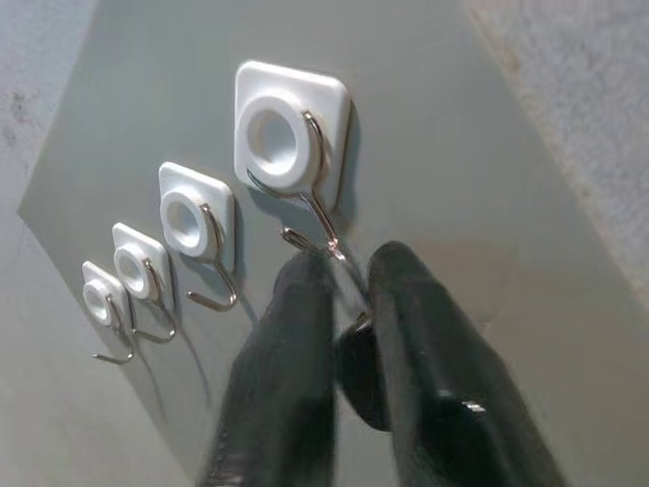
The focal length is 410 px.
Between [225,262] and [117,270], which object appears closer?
[225,262]

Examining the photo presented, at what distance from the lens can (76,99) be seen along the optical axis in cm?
19.5

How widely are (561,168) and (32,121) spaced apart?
26.0 centimetres

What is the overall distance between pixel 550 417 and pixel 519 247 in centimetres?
5.0

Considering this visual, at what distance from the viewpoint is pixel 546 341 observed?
0.11 m

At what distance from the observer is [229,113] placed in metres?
0.14

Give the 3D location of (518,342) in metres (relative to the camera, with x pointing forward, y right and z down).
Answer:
(0.111, 0.053, 0.028)

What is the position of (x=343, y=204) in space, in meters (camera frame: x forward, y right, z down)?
(0.128, 0.006, -0.010)

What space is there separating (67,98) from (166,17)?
9.2cm

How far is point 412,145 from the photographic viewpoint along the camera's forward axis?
0.11 meters

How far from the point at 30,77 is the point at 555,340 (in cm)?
26.0

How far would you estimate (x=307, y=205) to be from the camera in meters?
0.14

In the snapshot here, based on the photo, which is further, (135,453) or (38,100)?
(135,453)

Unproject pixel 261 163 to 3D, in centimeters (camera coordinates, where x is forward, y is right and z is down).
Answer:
(13.2, -2.0, -2.4)

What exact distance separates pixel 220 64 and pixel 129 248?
110 millimetres

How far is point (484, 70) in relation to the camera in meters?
0.09

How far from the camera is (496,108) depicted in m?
0.10

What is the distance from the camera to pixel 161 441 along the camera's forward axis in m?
0.29

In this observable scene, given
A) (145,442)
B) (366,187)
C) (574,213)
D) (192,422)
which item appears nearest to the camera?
(574,213)

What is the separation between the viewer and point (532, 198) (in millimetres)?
98

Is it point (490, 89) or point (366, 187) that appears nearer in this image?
point (490, 89)

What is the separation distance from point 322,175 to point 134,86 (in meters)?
0.10

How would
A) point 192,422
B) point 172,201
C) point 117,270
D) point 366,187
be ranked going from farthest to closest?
1. point 192,422
2. point 117,270
3. point 172,201
4. point 366,187
